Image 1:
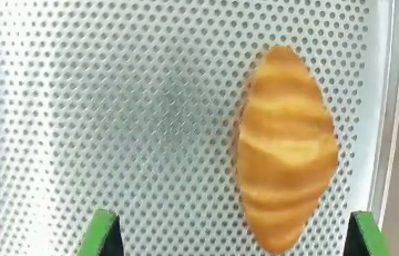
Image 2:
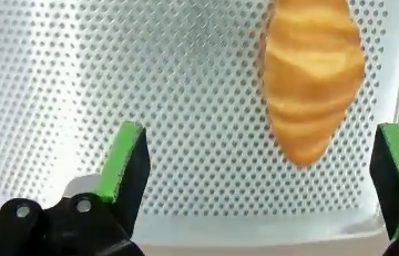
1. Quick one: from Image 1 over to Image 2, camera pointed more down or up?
Down.
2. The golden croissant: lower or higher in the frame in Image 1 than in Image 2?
Lower.
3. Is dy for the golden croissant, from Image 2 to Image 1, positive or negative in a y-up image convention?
Negative.
